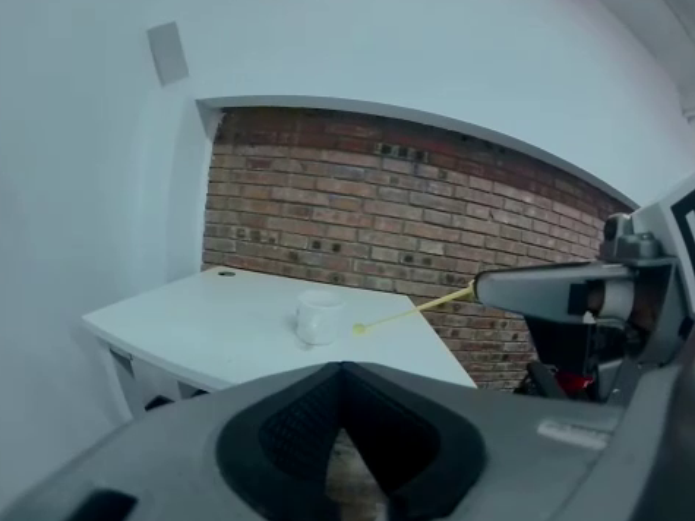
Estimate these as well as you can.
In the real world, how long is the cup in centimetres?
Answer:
around 11.6 cm
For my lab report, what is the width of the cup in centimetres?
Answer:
Probably around 8.2 cm.
